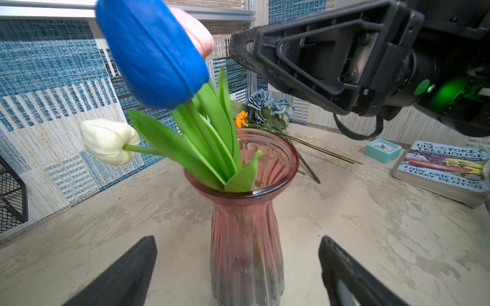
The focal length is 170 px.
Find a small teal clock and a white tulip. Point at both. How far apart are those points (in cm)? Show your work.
Small teal clock: pixel (381, 149), depth: about 47.0 cm
White tulip: pixel (107, 140), depth: about 12.9 cm
Offset across the image: about 49.9 cm
Depth offset = 47.0 - 12.9 = 34.1 cm
Total distance = sqrt(offset across the image^2 + depth offset^2) = sqrt(49.9^2 + 34.1^2) = 60.4 cm
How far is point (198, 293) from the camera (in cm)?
25.4
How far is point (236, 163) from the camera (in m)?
0.119
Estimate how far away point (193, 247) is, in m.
0.313
